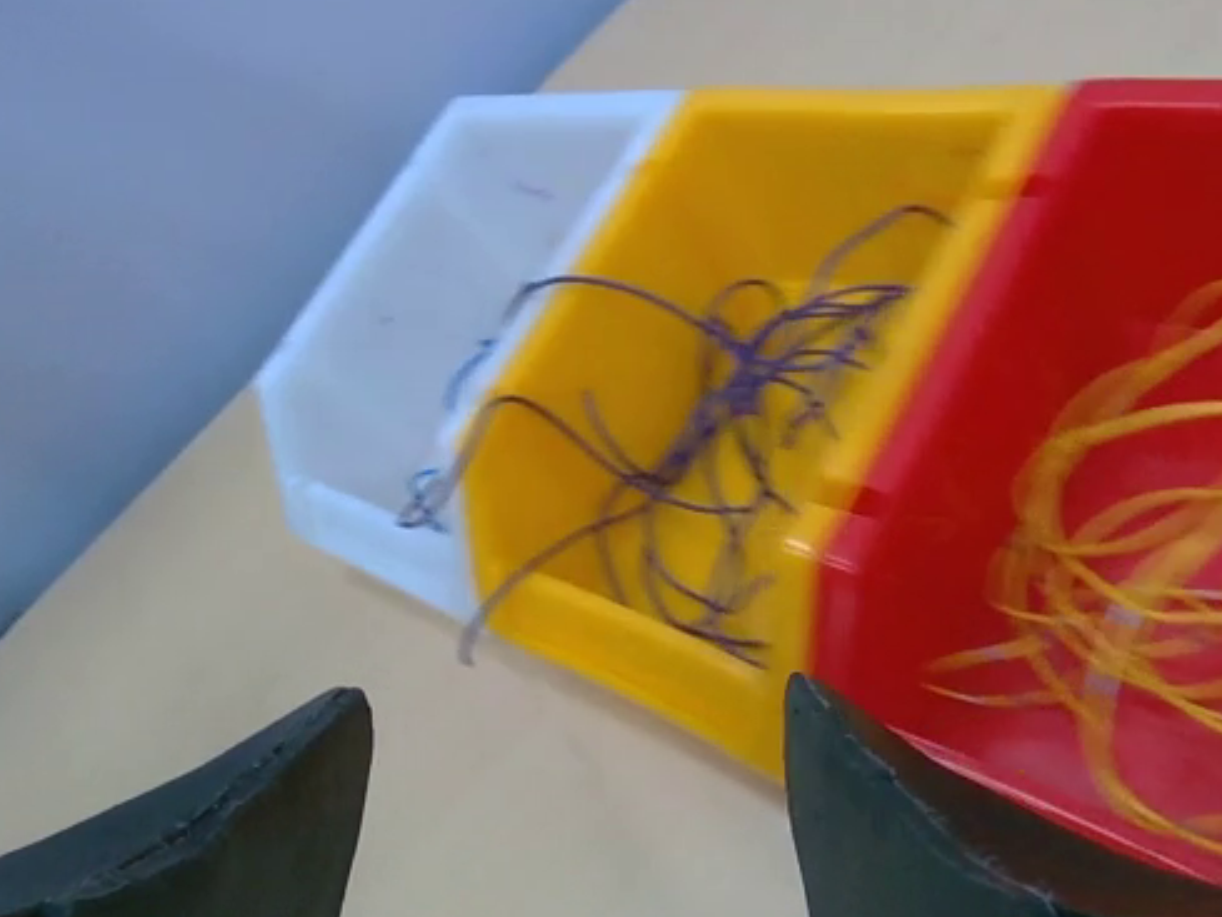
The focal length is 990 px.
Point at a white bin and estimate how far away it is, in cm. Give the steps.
Pixel: (343, 446)
Endpoints: (337, 555), (527, 95)
Apparent size = sqrt((527 - 337)^2 + (555 - 95)^2) = 498 px
Real size: about 18.8 cm
Distance = focal length * real size / apparent size = 990 * 18.8 / 498 = 37.4 cm
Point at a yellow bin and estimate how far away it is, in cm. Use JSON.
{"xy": [630, 670], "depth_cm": 27.7}
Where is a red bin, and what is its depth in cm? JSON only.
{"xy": [1005, 246], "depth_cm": 22.9}
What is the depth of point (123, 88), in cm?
46.7
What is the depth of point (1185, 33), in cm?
32.9
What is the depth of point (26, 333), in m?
0.506
